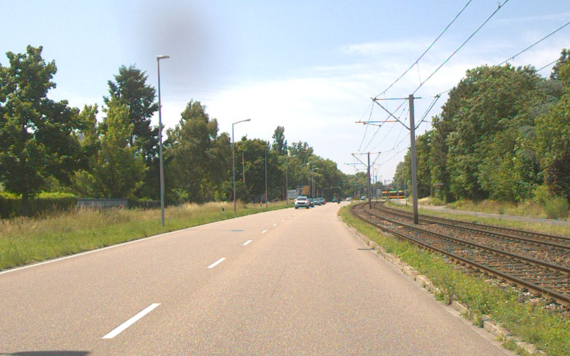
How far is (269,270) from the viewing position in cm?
1708

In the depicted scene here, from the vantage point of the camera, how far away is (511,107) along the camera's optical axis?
77.7 m

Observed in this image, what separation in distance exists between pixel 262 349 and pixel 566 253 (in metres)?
14.7

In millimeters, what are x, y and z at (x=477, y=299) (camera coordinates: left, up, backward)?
(-2835, -1704, -10967)

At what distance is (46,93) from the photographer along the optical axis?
43692 millimetres

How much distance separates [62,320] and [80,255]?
509 inches

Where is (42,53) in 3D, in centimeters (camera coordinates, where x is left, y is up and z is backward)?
(1416, 693, -4478)

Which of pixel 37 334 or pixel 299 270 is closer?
pixel 37 334

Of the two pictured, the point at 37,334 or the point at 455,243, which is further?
the point at 455,243

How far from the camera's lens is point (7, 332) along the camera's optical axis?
902 cm

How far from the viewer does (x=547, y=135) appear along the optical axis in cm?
5113

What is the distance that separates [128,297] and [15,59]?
3493 cm

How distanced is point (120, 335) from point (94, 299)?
3504mm

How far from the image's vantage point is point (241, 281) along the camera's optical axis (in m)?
14.6

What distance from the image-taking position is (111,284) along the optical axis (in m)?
14.1

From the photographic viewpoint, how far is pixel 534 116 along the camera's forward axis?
5974 cm

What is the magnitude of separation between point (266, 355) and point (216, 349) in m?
0.66

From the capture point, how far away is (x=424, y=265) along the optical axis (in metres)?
15.9

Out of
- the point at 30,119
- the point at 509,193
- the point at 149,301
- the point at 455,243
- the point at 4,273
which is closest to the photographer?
the point at 149,301

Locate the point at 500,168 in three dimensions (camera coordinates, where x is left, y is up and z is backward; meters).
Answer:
(-18.82, 0.81, -65.11)

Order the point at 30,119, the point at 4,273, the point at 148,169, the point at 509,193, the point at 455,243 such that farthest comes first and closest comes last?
the point at 148,169 → the point at 509,193 → the point at 30,119 → the point at 455,243 → the point at 4,273

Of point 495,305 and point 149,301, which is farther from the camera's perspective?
point 149,301

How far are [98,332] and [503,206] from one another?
200ft
